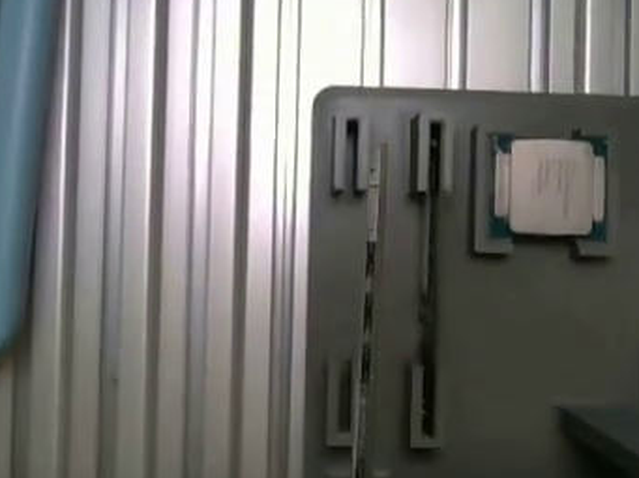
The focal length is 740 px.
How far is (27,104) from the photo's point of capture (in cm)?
30.9

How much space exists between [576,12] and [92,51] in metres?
0.231

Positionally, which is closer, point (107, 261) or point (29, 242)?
point (29, 242)

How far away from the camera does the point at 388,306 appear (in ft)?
1.111

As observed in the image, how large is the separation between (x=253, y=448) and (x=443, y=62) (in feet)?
0.662

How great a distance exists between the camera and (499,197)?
0.329m

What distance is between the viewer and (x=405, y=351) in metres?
0.338

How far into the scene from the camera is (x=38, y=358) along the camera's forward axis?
33.9 cm

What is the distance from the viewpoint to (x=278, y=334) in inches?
13.64

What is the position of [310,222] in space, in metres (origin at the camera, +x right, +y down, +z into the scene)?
(-0.004, -0.008, 0.341)

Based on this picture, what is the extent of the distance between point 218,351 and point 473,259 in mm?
125

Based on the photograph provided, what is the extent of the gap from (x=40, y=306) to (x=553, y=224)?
0.777ft

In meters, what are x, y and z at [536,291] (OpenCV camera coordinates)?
(0.100, 0.024, 0.341)

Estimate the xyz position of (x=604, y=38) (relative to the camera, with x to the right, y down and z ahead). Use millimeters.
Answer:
(136, -96, 352)

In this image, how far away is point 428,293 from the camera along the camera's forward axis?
33.6 centimetres

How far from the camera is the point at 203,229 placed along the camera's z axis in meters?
0.346

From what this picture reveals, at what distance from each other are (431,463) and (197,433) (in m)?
0.109

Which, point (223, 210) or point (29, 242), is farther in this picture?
point (223, 210)

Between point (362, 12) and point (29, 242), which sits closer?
point (29, 242)

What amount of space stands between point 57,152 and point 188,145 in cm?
6.1

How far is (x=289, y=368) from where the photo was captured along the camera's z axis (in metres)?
0.346
